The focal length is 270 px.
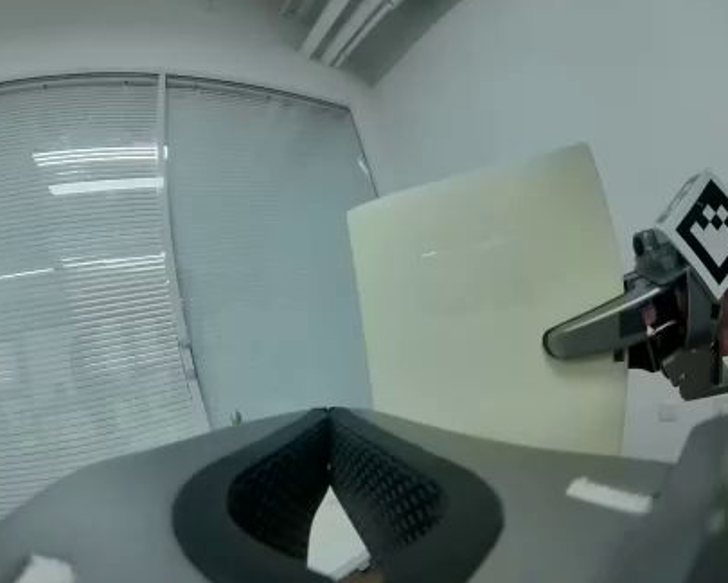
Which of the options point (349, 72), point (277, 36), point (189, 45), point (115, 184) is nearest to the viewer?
point (115, 184)

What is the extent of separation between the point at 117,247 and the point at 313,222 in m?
0.824

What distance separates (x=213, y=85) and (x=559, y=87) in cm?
180.1

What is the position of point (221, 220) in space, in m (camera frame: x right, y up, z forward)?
(-0.558, 0.280, 0.961)

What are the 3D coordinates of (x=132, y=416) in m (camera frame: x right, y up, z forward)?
(-0.729, -0.414, 0.650)

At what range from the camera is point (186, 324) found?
81.5cm

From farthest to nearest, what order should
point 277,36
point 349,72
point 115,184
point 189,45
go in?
point 349,72 → point 277,36 → point 189,45 → point 115,184

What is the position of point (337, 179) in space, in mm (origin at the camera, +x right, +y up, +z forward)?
(-140, 609, 1390)

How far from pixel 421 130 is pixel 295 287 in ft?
4.370

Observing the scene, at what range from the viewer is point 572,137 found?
109.7cm

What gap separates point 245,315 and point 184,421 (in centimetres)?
43.6

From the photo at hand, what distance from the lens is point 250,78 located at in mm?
1151

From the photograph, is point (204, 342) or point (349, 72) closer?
point (204, 342)

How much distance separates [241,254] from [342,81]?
1531 millimetres

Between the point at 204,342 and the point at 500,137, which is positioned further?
the point at 500,137

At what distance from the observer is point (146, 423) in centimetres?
67.4

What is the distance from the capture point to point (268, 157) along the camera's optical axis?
3.765 feet

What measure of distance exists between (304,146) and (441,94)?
39.09 inches

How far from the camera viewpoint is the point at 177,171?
866mm

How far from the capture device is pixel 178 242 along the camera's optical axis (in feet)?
2.761

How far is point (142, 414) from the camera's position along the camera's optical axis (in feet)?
2.207

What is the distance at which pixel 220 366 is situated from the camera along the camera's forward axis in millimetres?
861

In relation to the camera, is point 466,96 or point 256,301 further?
point 466,96
